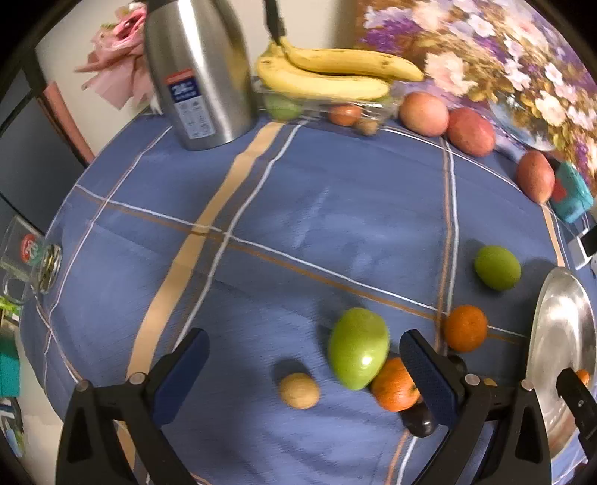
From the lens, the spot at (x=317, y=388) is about 128 mm away.
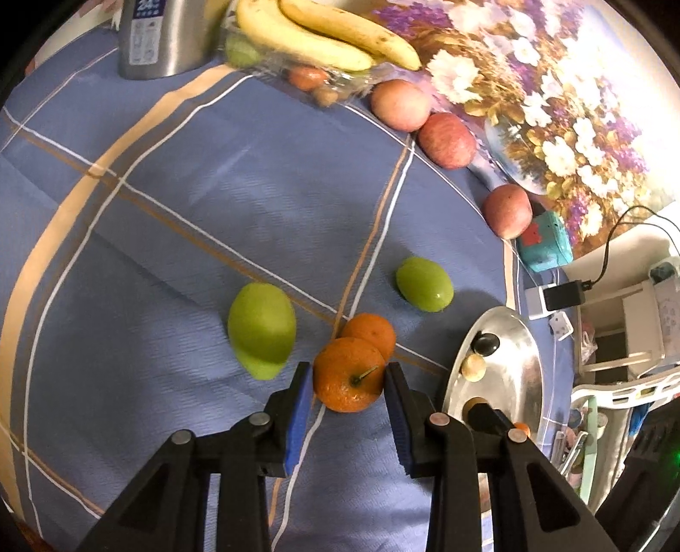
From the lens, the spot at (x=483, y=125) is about 290 mm away.
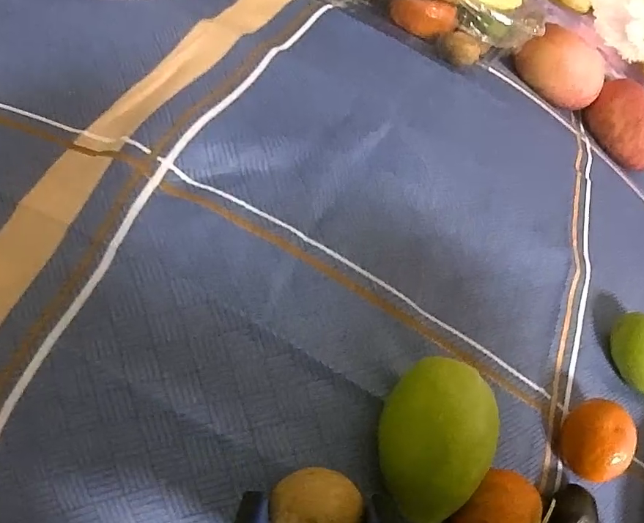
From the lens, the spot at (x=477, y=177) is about 220 mm away.
